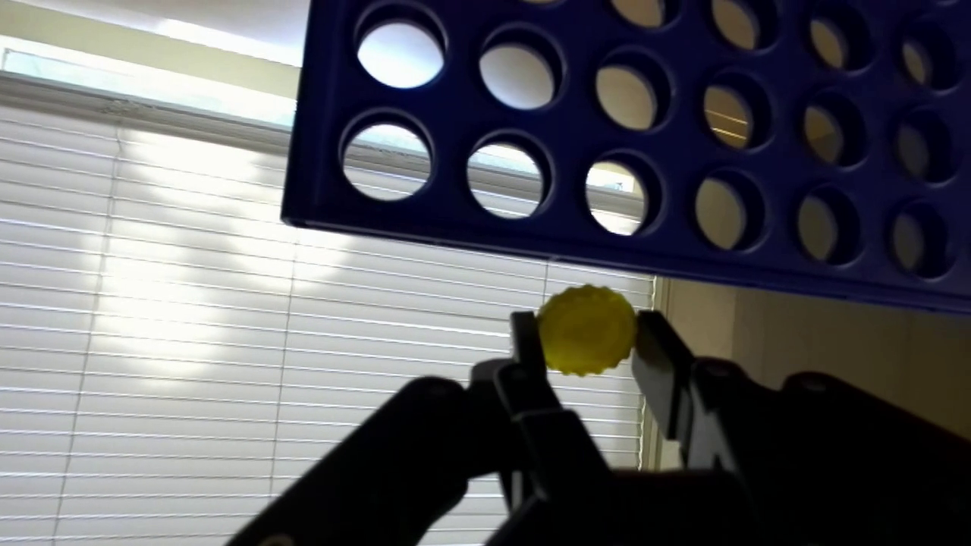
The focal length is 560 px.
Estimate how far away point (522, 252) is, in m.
0.161
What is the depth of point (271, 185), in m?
0.676
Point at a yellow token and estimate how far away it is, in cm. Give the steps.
Pixel: (588, 321)
Edges: (581, 286), (595, 373)
Size in the image = √((595 - 581)² + (373 - 286)²) = 88 px
True size ≈ 2.5 cm
Depth = focal length × true size / size in the image = 560 × 2.5 / 88 = 15.9 cm
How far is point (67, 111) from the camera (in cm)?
61.3
